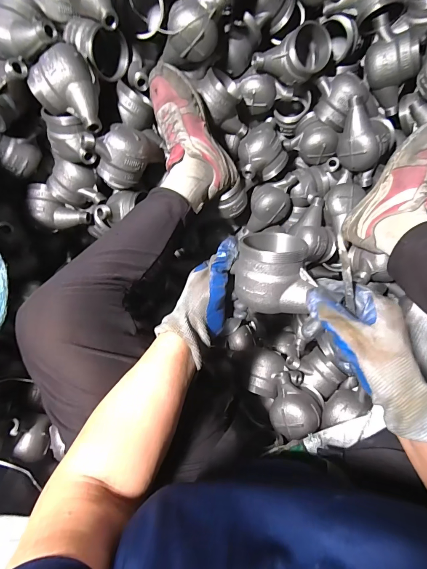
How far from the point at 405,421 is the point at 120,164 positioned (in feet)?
1.655

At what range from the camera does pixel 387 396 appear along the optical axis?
27.5 centimetres

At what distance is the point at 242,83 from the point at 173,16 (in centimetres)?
16.3

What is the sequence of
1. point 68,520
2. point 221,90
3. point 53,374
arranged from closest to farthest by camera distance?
point 68,520 < point 53,374 < point 221,90

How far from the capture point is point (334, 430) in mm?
445

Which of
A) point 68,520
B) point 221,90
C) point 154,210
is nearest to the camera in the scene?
point 68,520

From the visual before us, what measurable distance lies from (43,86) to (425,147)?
1.915 feet

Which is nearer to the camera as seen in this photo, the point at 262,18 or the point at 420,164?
the point at 420,164

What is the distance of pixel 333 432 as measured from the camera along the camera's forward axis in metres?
0.444

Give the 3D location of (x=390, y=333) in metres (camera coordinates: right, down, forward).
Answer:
(0.160, 0.044, 0.277)

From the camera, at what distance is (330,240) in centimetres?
62.3

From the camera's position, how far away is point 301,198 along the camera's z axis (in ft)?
2.135

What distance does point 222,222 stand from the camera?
0.670m

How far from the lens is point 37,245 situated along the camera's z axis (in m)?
0.629

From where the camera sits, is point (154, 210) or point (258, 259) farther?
point (154, 210)

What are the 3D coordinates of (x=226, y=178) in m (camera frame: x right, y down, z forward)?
(0.023, -0.194, 0.562)

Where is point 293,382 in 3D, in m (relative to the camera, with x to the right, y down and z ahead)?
(0.141, 0.173, 0.541)

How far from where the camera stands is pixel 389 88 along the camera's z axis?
57.5 centimetres

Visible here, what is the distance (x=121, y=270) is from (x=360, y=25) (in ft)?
1.999

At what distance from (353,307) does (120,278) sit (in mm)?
267

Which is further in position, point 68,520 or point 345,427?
point 345,427

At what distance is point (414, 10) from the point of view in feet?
1.733

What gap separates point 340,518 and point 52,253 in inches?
25.50
